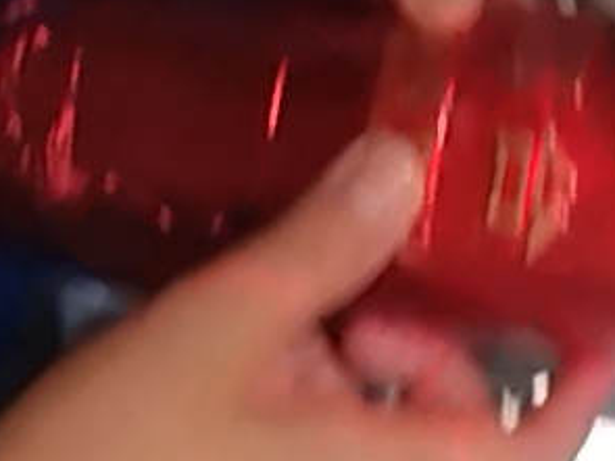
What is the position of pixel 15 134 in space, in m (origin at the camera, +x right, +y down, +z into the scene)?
(-0.066, -0.022, 0.297)

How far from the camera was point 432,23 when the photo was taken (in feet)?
0.918

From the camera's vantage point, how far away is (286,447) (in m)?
0.266

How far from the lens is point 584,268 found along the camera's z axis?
0.907 ft

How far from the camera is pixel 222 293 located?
0.257m

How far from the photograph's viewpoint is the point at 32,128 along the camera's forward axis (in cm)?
29.6

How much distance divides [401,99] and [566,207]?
43 millimetres

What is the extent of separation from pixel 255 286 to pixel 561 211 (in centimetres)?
6.5

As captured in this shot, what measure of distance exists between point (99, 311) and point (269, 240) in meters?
0.045

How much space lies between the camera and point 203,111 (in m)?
0.302

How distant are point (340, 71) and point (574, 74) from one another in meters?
0.054

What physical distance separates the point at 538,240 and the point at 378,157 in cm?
3.8

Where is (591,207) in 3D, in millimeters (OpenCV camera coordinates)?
(60, -5, 263)

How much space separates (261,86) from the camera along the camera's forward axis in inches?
11.81

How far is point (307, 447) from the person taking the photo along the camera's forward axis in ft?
0.874

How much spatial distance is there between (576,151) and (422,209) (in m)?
0.035

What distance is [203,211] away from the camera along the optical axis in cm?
29.1

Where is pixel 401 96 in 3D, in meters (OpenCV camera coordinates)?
(0.020, -0.029, 0.274)
